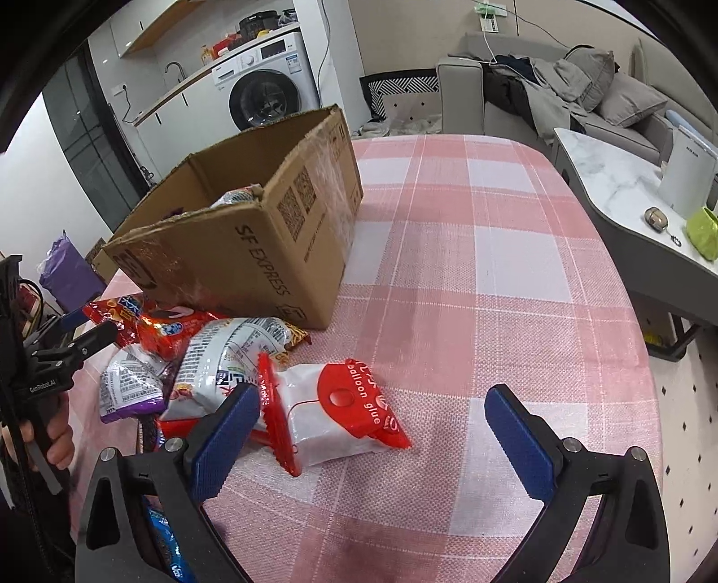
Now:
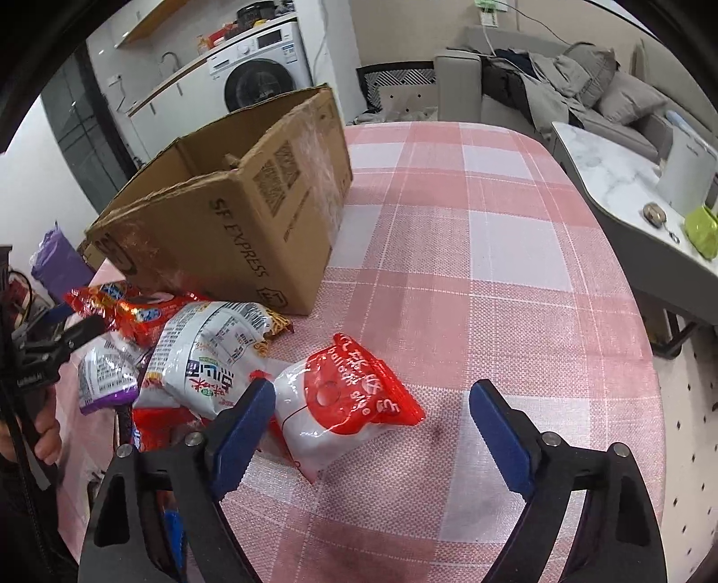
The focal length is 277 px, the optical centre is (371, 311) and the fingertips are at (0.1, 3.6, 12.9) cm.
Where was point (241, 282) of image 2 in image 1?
[261, 299]
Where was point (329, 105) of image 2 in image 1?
[339, 126]
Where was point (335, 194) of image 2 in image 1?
[347, 214]
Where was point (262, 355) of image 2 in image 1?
[283, 365]
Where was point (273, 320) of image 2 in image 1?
[292, 333]
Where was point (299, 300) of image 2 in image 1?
[317, 315]
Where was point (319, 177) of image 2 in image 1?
[333, 199]
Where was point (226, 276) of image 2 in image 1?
[246, 294]
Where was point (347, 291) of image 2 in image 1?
[361, 306]
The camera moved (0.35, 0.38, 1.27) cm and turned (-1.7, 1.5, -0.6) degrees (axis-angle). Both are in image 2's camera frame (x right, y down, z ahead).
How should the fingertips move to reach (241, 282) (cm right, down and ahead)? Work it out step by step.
Same point in image 1: (261, 299)
Lens distortion: too large to triangulate
Depth ~ 14.2 cm
Right of the camera ~ -7.3 cm
Down from the camera ~ -1.6 cm
From the fingertips = (right, down, depth) - fingertips = (-7.3, -1.6, 14.2) - (0.1, 3.6, 12.9) = (-7.4, -5.2, 1.3) cm
Is that point where the fingertips would close? no
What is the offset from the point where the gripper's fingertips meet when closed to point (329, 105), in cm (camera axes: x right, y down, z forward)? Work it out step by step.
Same point in image 1: (339, 126)
Lens distortion: too large to triangulate
Depth ~ 15.8 cm
Right of the camera ~ -3.1 cm
Down from the camera ~ -15.0 cm
From the fingertips = (right, down, depth) - fingertips = (-3.1, -15.0, 15.8) - (0.1, 3.6, 12.9) = (-3.2, -18.6, 2.9) cm
Is that point where the fingertips would close? no
